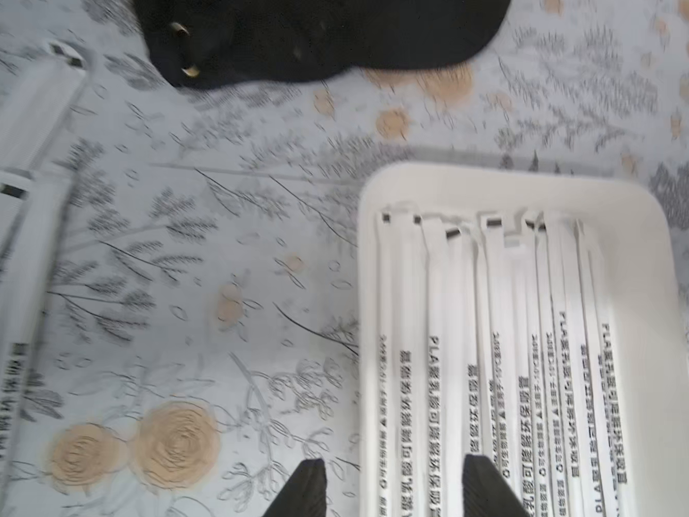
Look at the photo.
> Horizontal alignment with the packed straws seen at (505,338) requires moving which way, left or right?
Right.
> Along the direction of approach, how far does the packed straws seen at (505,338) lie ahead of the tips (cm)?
10.6 centimetres.
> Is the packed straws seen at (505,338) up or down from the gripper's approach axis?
Down.
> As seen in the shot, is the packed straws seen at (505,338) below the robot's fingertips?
No.
